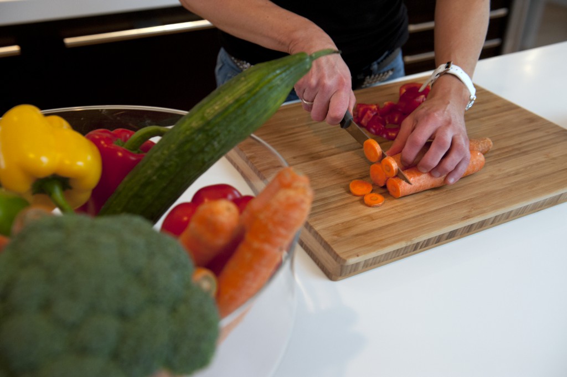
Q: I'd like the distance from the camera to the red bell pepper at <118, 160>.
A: That's 72.9 centimetres.
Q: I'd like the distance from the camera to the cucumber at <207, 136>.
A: That's 66.6 centimetres.
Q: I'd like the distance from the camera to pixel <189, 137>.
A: That's 66.3 centimetres.
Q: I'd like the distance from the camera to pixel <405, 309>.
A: That's 75.1 centimetres.
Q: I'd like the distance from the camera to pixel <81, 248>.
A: That's 50.2 centimetres.
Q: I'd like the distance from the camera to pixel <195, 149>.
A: That's 66.5 centimetres.
